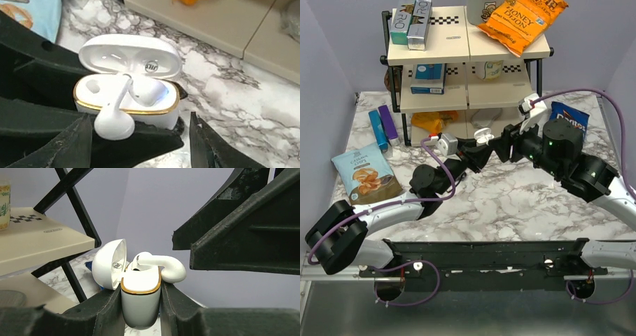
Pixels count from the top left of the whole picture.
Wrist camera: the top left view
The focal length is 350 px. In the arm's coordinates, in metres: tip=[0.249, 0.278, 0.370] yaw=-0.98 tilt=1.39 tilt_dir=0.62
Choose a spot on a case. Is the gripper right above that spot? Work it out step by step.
Case: pixel (156, 114)
Where the gripper would land: (152, 149)
Gap right in the picture: about 0.004 m
Gap up in the picture: about 0.013 m
Picture right, in the arm's axes = (cos(yaw), sin(yaw)) = (cos(-0.98), sin(-0.98)) = (0.557, -0.830)
Picture up, in the arm's axes = (-sin(yaw), cos(yaw)) = (0.830, 0.557)
Move = gap right * picture right + gap up * picture up = 0.004 * (0.557, -0.830) + 0.013 * (0.830, 0.557) = (0.013, 0.004) m
Goal = tip + move = (0.249, 0.278) + (0.013, 0.004) = (0.262, 0.282) m
Distance to move = sqrt(0.013^2 + 0.004^2) = 0.014 m
Lined up (within 0.02 m)? 0.014 < 0.02, so yes
